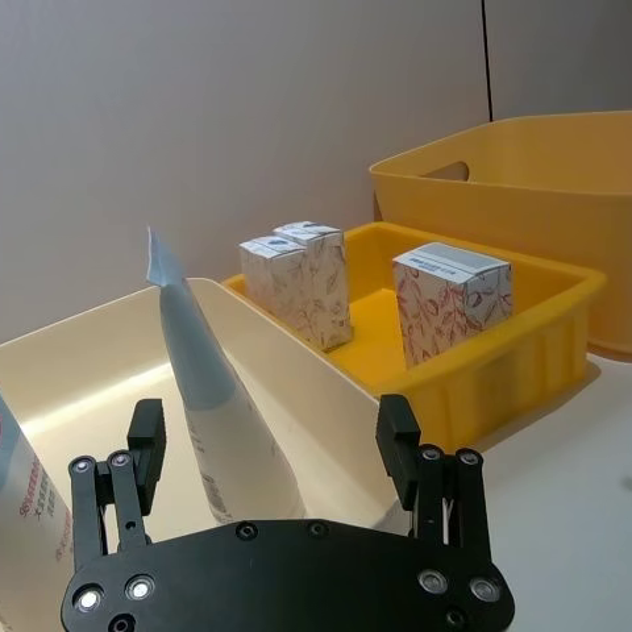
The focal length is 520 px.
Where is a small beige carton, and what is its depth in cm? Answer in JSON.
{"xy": [453, 290], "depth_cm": 28.0}
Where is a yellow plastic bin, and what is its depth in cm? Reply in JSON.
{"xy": [587, 204], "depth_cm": 30.8}
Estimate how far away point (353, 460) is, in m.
0.297
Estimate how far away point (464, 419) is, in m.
0.297
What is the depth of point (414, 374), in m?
0.266
